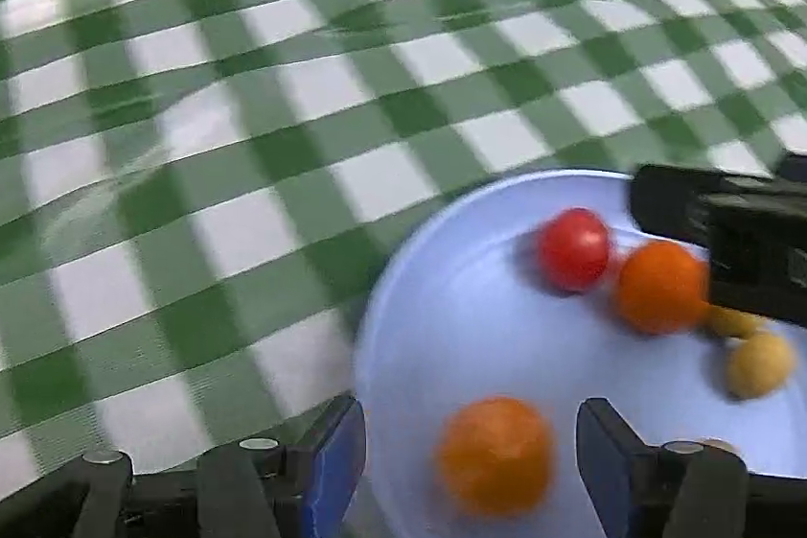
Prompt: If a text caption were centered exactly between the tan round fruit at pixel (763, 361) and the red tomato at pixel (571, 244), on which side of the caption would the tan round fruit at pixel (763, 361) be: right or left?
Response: right

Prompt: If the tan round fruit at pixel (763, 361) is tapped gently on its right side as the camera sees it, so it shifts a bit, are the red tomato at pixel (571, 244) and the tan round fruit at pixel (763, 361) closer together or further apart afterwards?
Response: closer together

